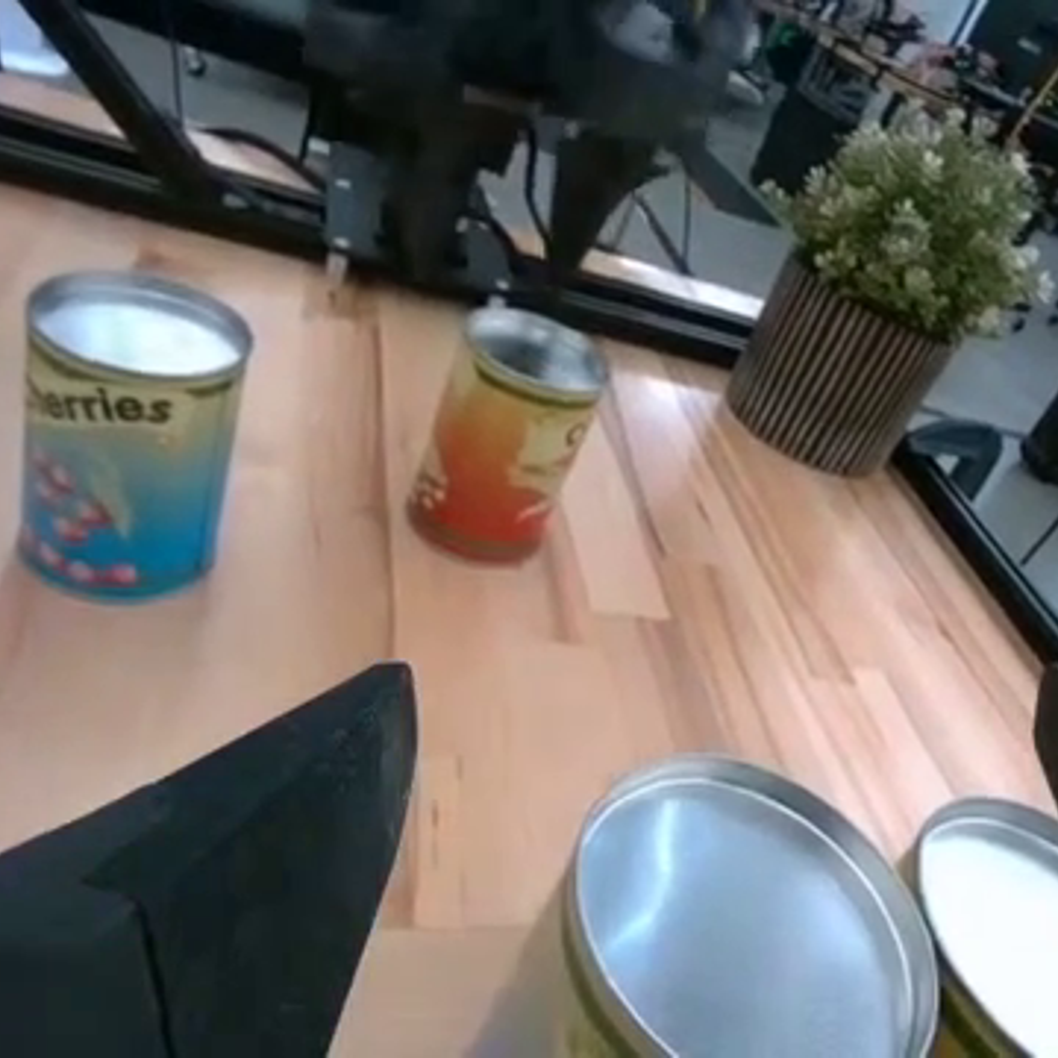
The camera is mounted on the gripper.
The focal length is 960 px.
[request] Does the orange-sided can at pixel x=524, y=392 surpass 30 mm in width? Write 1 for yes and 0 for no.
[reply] 1
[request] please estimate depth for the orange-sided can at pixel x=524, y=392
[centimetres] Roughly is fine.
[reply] ~39 cm
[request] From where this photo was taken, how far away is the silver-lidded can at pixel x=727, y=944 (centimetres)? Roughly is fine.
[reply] ~16 cm
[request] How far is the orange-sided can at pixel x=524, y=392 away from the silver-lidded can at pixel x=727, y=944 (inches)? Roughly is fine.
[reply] ~11 in
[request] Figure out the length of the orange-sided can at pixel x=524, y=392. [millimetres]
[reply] ~112 mm
